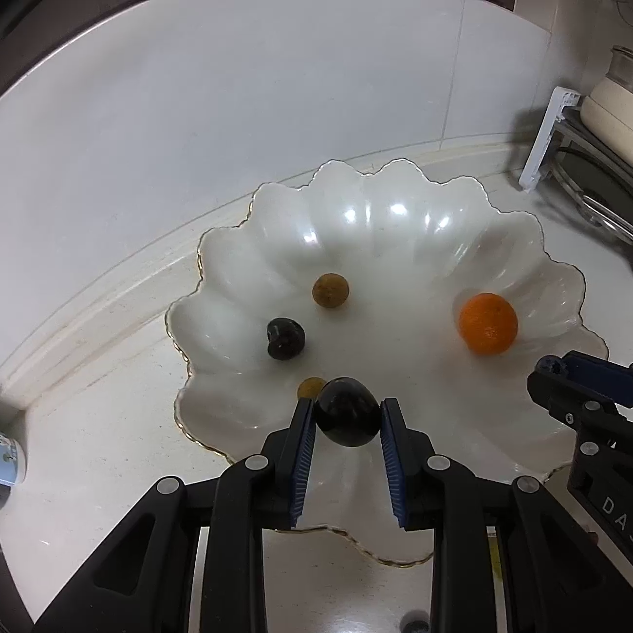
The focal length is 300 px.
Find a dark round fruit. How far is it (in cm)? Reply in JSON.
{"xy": [346, 412], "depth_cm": 11.0}
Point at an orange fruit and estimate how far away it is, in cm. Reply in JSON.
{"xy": [487, 317], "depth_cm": 19.3}
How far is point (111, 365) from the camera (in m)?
0.217
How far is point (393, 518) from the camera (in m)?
0.128
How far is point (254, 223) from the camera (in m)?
0.211
